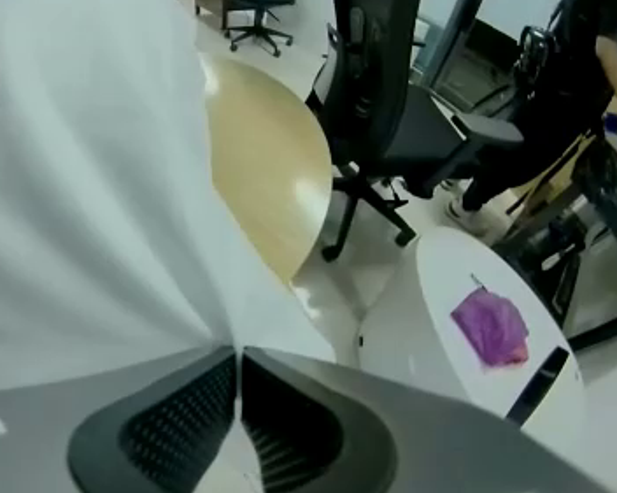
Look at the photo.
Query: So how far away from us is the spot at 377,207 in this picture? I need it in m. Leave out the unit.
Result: 1.149
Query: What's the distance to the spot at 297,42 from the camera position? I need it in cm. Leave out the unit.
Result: 210.6
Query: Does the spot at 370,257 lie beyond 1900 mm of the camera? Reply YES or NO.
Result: NO
